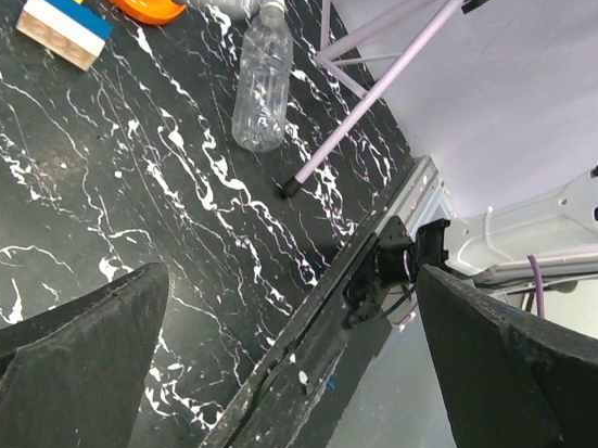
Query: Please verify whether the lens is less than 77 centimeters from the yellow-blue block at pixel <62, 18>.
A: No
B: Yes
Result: B
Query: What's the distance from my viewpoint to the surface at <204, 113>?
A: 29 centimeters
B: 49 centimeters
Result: B
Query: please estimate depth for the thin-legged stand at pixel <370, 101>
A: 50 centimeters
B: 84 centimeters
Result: A
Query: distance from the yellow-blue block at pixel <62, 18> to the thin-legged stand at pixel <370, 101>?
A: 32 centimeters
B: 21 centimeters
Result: A
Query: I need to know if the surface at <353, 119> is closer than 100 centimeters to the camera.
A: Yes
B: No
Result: A
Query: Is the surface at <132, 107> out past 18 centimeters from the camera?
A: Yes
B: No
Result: A
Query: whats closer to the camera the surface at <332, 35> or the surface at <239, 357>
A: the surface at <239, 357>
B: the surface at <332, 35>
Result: A
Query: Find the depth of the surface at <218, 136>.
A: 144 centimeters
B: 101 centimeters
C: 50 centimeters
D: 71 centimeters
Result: C
